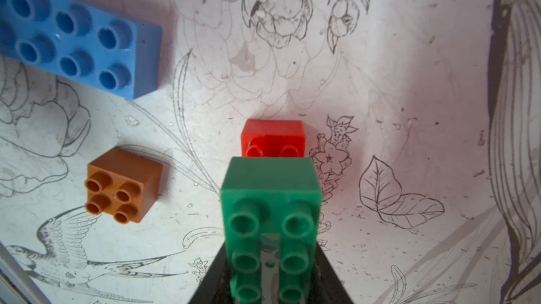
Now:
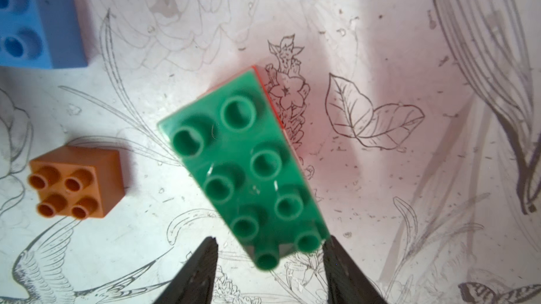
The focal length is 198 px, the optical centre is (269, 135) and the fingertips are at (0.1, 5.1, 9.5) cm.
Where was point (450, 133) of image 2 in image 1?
[461, 230]
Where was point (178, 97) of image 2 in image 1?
[230, 137]
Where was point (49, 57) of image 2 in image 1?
[133, 89]
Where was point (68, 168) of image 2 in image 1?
[120, 179]
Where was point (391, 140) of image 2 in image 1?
[407, 221]
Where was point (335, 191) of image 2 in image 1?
[343, 246]
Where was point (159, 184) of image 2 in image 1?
[190, 199]
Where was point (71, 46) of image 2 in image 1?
[149, 75]
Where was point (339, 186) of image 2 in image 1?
[348, 244]
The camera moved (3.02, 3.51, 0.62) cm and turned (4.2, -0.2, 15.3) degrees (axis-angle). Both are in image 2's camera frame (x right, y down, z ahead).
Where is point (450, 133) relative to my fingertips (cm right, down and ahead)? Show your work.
Match in image 1: (461, 230)
Lens distortion: small, but non-square pixels can throw off triangulation
Depth ≈ 12.6 cm
Right of the camera = (x - centre x) × depth / focal length = (450 - 269) × 12.6 / 198 = 11.5 cm
Down from the camera = (y - centre y) × depth / focal length = (133 - 135) × 12.6 / 198 = -0.1 cm
Offset = (right, down, depth) - fingertips = (11.5, -0.1, 12.6) - (0.1, 5.1, 9.5) = (11.4, -5.2, 3.1) cm
Between the fingers? no
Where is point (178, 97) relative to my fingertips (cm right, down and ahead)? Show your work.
Match in image 1: (230, 137)
Lens distortion: small
Without the rotation = (230, 137) rotated by (-4.2, 0.2, -15.3) degrees = (234, 162)
Shift in y = 162 - 97 = 65 px
Pixels from centre = 162 - 135 = 27 px
Depth = (focal length × move down - pixels from centre × move ahead) / shift = (198 × 3.51 - 27 × 0.62) / 65 = (694.98 - 16.74) / 65 = 678.24 / 65 = 10.4 cm
Right of the camera = (x - centre x) × depth / focal length = (178 - 269) × 10.4 / 198 = -4.8 cm
Down from the camera = (y - centre y) × depth / focal length = (97 - 135) × 10.4 / 198 = -2.0 cm
Offset = (right, down, depth) - fingertips = (-4.8, -2.0, 10.4) - (0.1, 5.1, 9.5) = (-4.9, -7.1, 0.9) cm
Between the fingers? no
